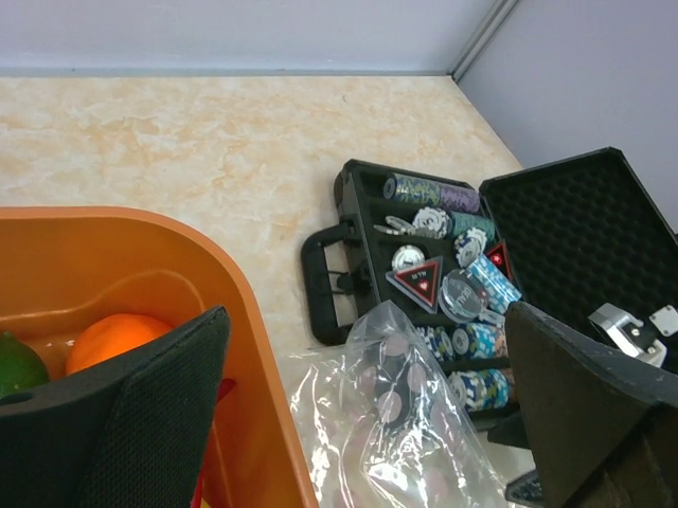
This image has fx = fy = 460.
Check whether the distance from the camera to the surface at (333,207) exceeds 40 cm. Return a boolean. true
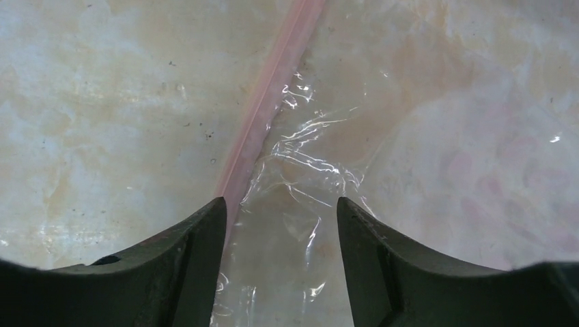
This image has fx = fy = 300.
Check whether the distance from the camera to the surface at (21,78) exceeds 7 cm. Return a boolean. true
